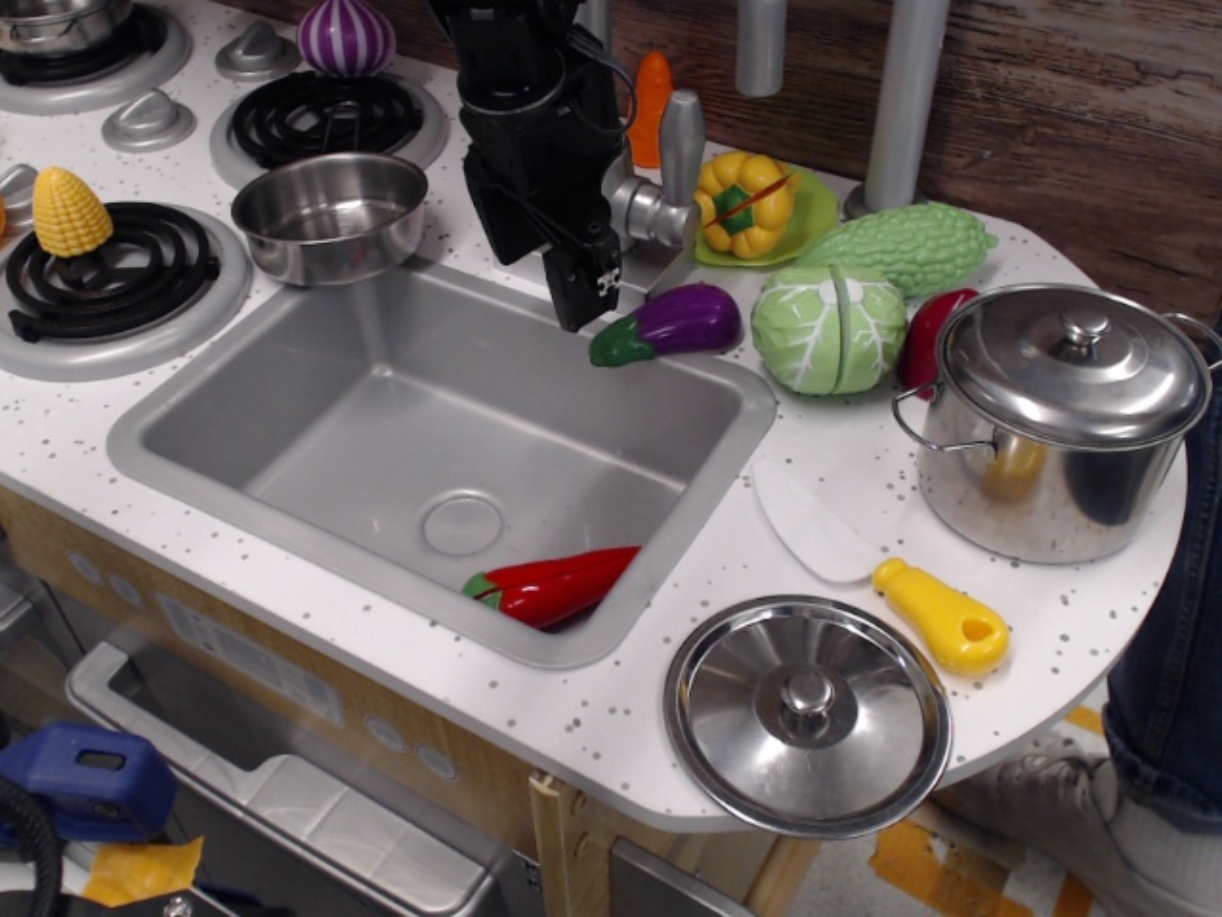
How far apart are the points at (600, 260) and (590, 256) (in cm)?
1.0
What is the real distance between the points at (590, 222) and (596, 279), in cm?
2.2
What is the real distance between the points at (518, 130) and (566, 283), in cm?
6.3
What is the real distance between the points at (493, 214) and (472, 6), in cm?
12.2
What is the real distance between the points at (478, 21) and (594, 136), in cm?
7.2
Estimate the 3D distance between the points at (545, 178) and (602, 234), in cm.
3.4
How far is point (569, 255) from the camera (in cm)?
44.9
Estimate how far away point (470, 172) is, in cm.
48.2
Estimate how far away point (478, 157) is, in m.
0.483
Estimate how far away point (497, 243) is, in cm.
51.4
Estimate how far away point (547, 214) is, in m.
0.442
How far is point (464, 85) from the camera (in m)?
0.418
